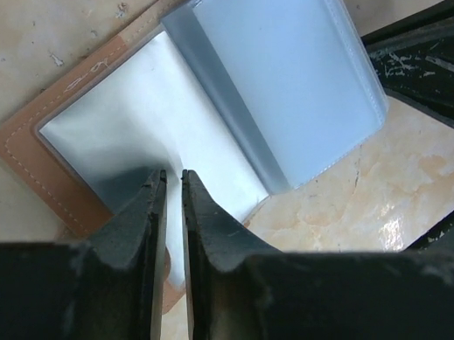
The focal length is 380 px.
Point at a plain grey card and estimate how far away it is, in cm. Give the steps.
Position in the image: (263, 34)
Edge pixels: (215, 105), (350, 20)
Size in pixels = √((350 - 215)² + (105 - 20)²) = 160 px
Real size ≈ 6.7 cm
Distance = focal length · real size / size in pixels = 380 · 6.7 / 160 = 15.9 cm
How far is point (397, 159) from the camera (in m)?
0.226
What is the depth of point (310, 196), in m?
0.197
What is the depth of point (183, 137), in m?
0.156
